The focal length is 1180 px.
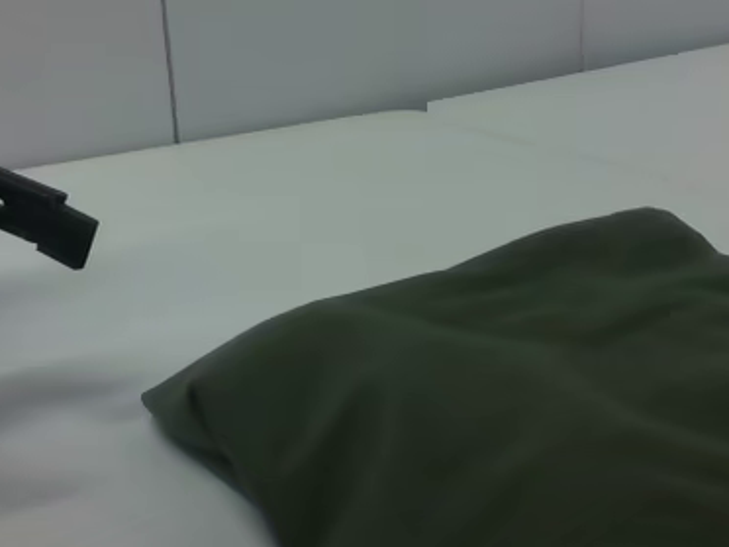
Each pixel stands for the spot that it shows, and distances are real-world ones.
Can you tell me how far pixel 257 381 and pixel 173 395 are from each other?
0.035 m

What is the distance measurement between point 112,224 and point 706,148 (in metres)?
0.390

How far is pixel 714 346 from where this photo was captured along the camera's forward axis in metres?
0.468

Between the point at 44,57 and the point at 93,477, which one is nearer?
the point at 93,477

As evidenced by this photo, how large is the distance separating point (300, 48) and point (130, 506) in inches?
23.34

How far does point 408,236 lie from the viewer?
0.657m

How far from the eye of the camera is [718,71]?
1.032 metres

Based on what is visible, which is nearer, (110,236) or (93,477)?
(93,477)

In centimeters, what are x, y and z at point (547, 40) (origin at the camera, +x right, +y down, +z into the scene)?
(16.2, -20.7, 105.1)

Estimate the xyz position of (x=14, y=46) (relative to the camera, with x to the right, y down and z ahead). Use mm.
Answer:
(-248, -161, 830)

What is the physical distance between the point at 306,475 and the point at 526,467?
71 millimetres

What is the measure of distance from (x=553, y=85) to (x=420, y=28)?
129mm

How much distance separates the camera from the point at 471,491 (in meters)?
0.374

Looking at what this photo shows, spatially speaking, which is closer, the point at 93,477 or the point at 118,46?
the point at 93,477

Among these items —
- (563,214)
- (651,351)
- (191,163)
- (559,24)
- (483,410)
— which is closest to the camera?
(483,410)

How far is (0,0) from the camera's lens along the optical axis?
2.675ft

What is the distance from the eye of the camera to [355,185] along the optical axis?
764 mm

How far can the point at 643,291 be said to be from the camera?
0.539 m

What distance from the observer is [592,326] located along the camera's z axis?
50.9cm

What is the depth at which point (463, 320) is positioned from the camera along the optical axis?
0.514m

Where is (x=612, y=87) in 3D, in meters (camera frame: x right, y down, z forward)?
(0.207, -0.156, 0.997)

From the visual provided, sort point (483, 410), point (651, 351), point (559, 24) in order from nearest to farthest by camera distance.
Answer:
point (483, 410)
point (651, 351)
point (559, 24)

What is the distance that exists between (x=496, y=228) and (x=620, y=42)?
19.49 inches
